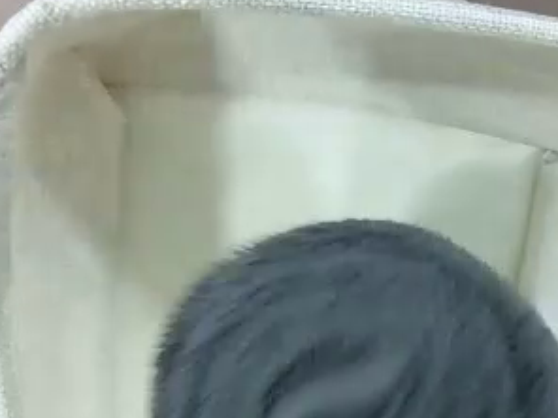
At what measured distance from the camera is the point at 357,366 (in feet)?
0.303

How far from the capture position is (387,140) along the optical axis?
272mm

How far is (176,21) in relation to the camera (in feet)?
0.523

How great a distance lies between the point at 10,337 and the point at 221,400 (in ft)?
0.295

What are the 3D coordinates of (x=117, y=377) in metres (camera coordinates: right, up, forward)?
(-0.069, -0.069, 0.279)

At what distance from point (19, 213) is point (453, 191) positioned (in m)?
0.178

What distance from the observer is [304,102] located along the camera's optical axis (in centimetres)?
26.4

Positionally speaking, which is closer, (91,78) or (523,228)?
(91,78)

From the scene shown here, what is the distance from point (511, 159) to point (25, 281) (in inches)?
7.88

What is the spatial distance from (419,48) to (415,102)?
7.9cm

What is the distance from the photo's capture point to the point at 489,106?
0.254m

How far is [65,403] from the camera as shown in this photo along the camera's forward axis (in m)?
0.208

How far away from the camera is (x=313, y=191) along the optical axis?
274mm

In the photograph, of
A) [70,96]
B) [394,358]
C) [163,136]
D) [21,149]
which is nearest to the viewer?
[394,358]

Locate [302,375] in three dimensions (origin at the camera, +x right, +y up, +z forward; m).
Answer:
(0.003, -0.023, 0.093)

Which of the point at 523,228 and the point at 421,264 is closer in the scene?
the point at 421,264

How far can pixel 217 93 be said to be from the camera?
26.0cm

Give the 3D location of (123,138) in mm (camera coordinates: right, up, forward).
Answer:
(-61, 28, 264)

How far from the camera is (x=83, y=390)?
0.232 metres

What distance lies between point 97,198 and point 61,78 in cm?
6.6

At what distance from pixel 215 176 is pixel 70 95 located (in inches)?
3.24

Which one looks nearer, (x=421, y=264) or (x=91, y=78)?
(x=421, y=264)

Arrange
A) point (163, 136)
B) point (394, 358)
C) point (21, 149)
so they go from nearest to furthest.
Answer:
point (394, 358) → point (21, 149) → point (163, 136)
